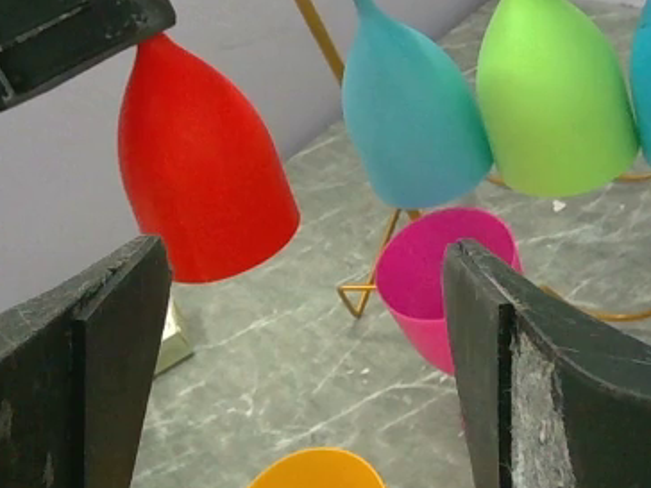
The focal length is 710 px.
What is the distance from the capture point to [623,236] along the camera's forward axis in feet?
1.856

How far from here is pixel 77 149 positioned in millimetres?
725

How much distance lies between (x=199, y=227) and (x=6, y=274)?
0.489 metres

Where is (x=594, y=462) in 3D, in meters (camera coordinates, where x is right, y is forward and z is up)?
(0.025, 0.068, -0.020)

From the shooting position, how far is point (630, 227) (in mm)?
568

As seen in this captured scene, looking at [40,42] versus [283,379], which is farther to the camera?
[283,379]

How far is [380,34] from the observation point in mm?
381

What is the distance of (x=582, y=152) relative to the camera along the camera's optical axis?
366 millimetres

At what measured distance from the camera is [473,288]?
0.398 ft

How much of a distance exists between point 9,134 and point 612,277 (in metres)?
0.566

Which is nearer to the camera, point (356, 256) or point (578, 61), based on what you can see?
point (578, 61)

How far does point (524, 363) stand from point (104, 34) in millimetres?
265

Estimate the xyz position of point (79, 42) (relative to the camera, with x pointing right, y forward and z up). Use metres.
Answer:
(-0.106, 0.296, 0.087)

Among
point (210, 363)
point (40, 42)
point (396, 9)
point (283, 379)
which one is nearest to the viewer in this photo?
point (40, 42)

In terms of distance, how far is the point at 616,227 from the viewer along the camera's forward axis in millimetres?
575

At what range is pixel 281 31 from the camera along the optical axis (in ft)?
2.588

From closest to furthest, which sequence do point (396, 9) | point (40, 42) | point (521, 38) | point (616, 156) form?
point (40, 42) < point (521, 38) < point (616, 156) < point (396, 9)

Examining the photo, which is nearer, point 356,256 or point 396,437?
point 396,437

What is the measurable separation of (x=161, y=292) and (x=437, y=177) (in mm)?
288

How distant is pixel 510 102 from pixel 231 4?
0.474 metres

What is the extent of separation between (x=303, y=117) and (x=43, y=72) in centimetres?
57.2

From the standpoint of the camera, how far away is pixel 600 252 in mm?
566

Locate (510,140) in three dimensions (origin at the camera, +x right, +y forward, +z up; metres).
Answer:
(0.098, 0.370, 0.055)
